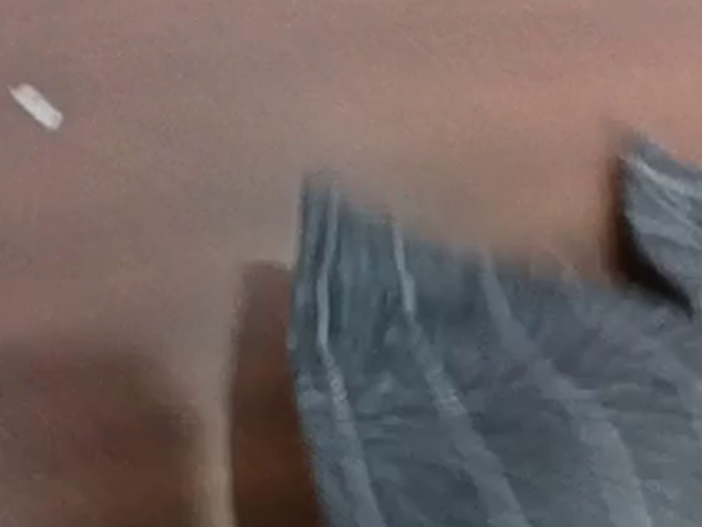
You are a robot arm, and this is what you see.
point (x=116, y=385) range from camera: 112mm
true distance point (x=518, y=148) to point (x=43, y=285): 75mm
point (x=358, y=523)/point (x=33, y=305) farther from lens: point (x=33, y=305)
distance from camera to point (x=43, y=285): 115mm
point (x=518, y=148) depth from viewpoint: 131mm
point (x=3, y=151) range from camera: 119mm
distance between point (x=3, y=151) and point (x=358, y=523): 76mm
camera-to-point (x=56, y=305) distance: 114mm
